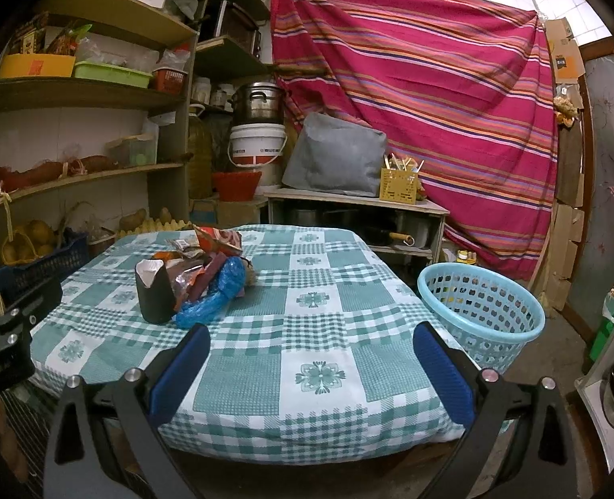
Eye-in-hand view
> If you measured from the camera, would the spot at pixel x=374, y=308 or the spot at pixel x=267, y=405 be closer?
spot at pixel x=267, y=405
> How far into the scene is the spot at pixel x=120, y=356, counting from the camera? Answer in mm. Just the number.
206
> Measure the spot at pixel x=267, y=405 to the spot at pixel x=328, y=234, straight line. Answer in mm. Just the number.
521
